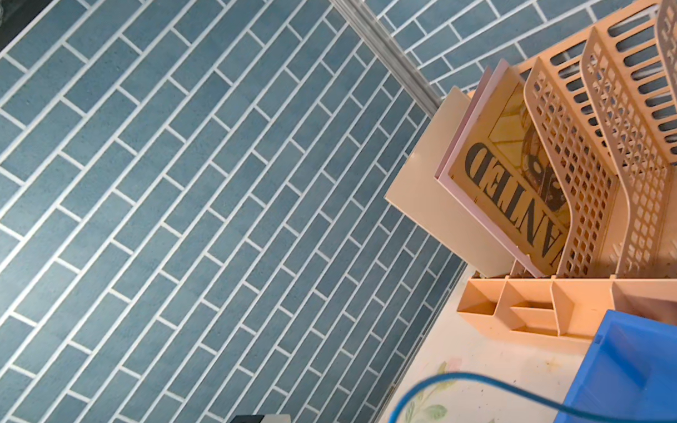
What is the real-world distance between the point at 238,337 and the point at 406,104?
56.5 centimetres

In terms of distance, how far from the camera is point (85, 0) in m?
0.61

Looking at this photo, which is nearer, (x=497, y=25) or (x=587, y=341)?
(x=587, y=341)

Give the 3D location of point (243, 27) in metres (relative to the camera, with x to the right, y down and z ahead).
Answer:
(-0.160, -0.297, 0.699)

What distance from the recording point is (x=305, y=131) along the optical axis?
74.6 centimetres

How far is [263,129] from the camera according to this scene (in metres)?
0.71

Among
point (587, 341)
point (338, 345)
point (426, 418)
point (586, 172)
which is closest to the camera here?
point (587, 341)

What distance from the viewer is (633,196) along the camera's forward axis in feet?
1.60

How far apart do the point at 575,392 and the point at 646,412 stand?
0.12 meters

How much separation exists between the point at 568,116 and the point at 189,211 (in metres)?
0.65

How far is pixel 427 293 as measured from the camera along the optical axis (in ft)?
2.81

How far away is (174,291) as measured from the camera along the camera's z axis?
664 millimetres

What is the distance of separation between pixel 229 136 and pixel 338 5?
32.0 centimetres

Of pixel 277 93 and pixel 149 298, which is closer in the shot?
pixel 149 298

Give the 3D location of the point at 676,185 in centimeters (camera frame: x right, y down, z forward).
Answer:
(53.4, -3.9, 54.7)

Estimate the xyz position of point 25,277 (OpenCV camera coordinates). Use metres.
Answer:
(-0.454, 0.092, 0.592)

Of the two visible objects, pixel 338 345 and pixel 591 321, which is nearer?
pixel 591 321

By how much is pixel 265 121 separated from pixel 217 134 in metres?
0.09

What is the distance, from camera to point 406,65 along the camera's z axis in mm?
803

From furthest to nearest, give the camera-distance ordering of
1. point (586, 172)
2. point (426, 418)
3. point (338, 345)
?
point (338, 345), point (426, 418), point (586, 172)

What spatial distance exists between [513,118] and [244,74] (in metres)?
0.46

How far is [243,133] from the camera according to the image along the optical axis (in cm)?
70.2

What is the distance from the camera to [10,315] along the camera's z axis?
1.923 feet
